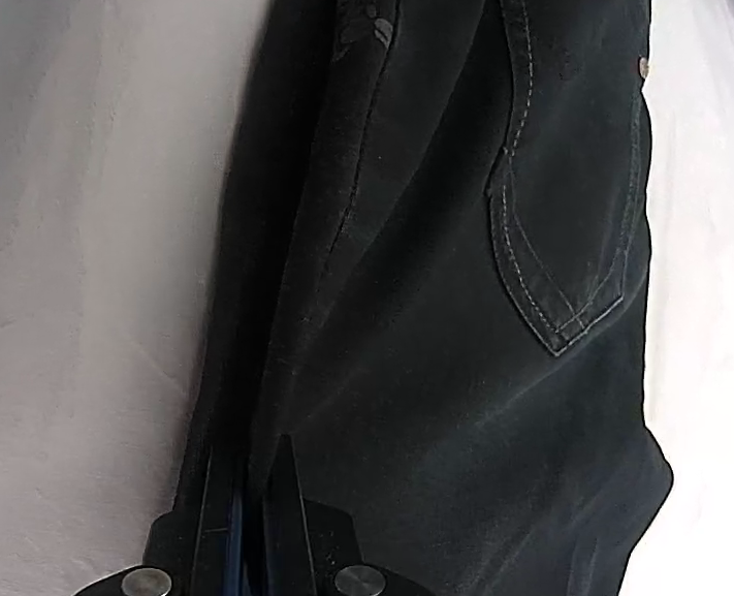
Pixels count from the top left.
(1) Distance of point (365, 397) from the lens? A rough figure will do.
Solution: 16 centimetres
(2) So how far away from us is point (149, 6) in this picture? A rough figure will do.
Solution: 13 centimetres
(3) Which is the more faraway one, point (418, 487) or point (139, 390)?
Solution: point (418, 487)
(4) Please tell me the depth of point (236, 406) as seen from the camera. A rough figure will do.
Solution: 13 centimetres
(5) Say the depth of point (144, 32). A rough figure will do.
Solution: 13 centimetres
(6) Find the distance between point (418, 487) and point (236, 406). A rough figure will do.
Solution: 6 centimetres
